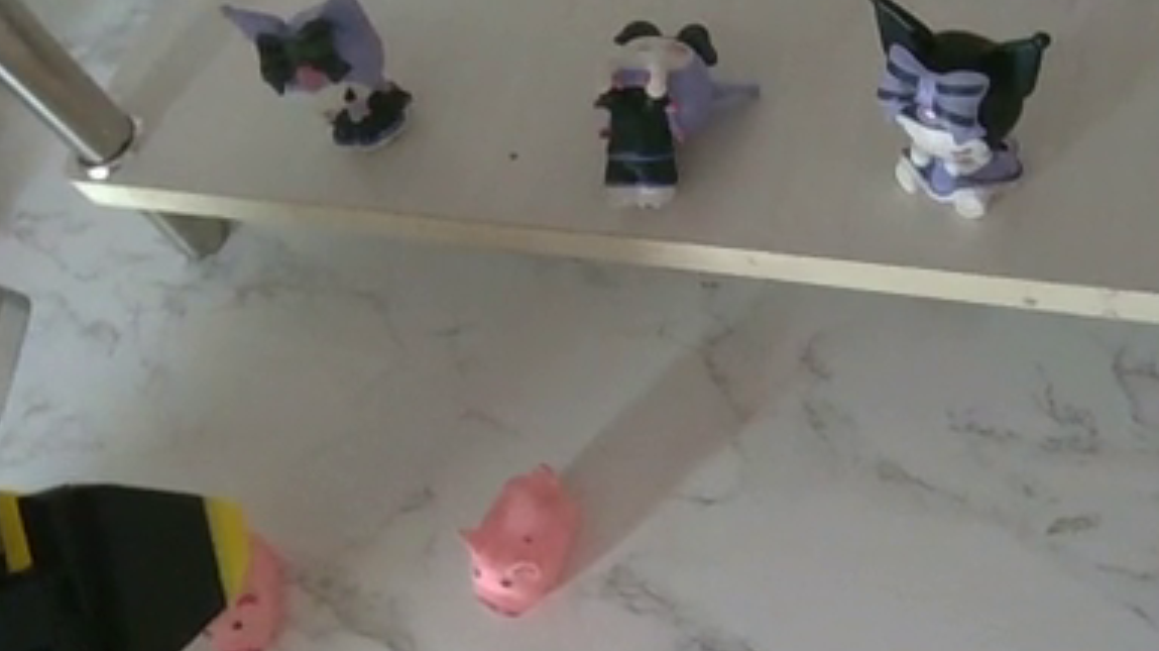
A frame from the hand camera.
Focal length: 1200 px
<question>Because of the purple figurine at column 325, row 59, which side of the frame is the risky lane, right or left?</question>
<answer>Left</answer>
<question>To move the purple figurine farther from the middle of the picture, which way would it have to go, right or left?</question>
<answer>Left</answer>
